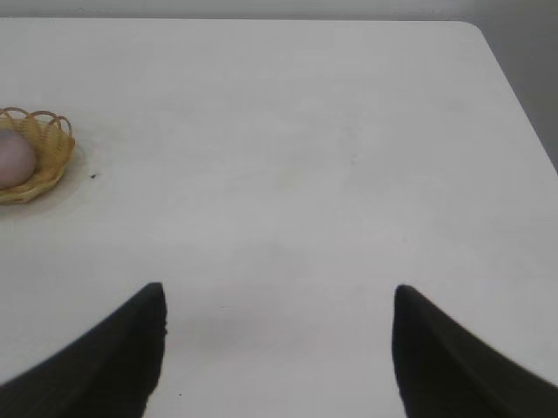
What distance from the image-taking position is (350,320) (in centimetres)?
34.9

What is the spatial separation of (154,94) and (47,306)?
0.891 feet

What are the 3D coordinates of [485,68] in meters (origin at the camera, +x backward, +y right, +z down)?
(-0.571, 0.257, -0.166)

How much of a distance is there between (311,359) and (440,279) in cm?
12.8

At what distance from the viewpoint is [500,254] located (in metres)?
0.389

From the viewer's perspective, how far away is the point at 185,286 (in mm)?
367

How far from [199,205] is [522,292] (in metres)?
0.287

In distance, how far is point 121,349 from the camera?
9.0 cm

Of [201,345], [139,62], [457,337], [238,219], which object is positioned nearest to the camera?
[457,337]

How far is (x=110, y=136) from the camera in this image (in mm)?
480

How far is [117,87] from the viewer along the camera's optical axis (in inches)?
21.11

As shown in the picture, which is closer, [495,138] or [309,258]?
[309,258]

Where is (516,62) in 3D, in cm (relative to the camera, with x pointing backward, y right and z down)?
(-67.0, 34.8, -20.4)

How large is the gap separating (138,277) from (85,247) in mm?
59

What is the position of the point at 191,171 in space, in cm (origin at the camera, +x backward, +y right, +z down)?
(-44.9, -9.1, -2.9)

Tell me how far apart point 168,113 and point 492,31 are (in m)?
0.510

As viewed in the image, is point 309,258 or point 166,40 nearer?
point 309,258

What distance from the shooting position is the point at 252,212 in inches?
16.40

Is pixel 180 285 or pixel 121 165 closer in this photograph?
pixel 180 285

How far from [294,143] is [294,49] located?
18.2 centimetres

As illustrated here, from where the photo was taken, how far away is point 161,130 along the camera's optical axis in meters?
0.486

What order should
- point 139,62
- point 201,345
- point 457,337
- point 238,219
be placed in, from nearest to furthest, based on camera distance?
point 457,337 < point 201,345 < point 238,219 < point 139,62

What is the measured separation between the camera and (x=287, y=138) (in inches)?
19.02
